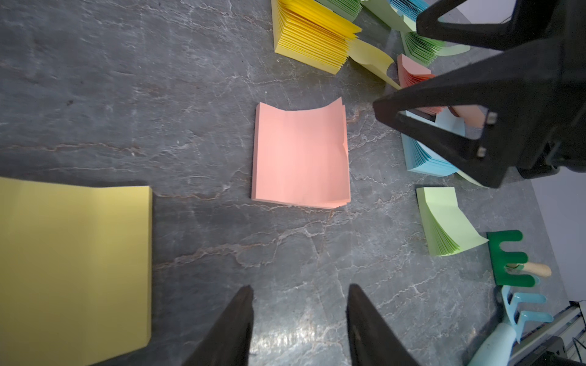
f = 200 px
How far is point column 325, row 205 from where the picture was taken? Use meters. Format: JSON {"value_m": 0.184}
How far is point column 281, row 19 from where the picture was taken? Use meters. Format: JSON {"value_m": 0.190}
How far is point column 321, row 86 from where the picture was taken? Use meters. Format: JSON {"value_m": 0.222}
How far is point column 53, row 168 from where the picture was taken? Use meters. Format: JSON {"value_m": 0.108}
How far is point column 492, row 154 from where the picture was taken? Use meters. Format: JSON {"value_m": 0.096}
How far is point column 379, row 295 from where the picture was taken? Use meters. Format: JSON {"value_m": 0.193}
